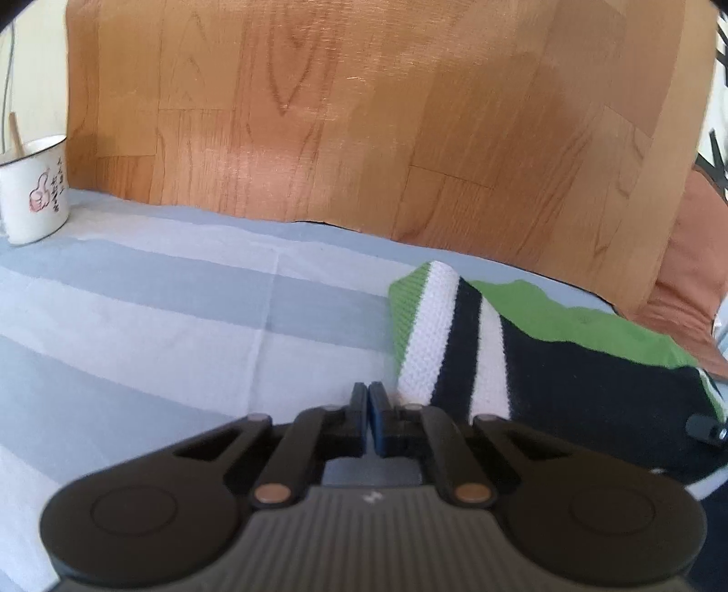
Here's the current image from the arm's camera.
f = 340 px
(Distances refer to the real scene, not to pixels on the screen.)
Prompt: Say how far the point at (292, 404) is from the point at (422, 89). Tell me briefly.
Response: Around 276 mm, point to point.

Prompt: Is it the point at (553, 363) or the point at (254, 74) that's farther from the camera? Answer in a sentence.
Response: The point at (254, 74) is further away.

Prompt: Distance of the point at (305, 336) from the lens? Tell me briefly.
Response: Depth: 199 mm.

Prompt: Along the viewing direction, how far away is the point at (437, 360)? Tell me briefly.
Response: Depth: 159 mm.

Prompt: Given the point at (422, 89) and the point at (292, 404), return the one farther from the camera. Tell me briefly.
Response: Looks like the point at (422, 89).

